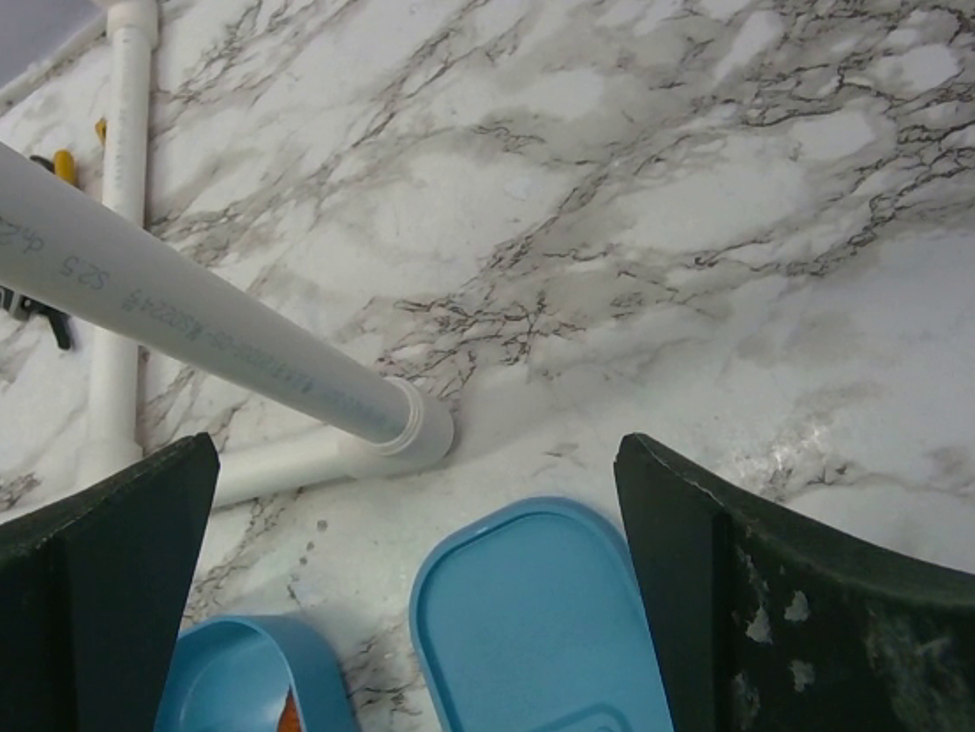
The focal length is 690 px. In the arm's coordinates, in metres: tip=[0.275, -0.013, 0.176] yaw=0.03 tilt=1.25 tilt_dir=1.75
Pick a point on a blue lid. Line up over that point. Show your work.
Blue lid: pixel (529, 630)
Going straight down, the gripper lands at: (578, 526)
Gap right in the image ~ -0.024 m
Gap up in the image ~ -0.040 m
Image right, in the arm's axes = (cos(yaw), sin(yaw)) = (cos(0.03), sin(0.03)) = (1.000, 0.030)
Image up, in the arm's axes = (-sin(yaw), cos(yaw)) = (-0.030, 1.000)
Move = gap right * image right + gap up * image up = -0.024 * (1.000, 0.030) + (-0.040) * (-0.030, 1.000) = (-0.023, -0.041) m
Goal = tip + move = (0.275, -0.013) + (-0.023, -0.041) = (0.252, -0.054) m
Length of the move = sqrt((-0.023)**2 + (-0.041)**2) = 0.047 m
Already lined up (within 0.02 m)? 0.047 >= 0.02, so no
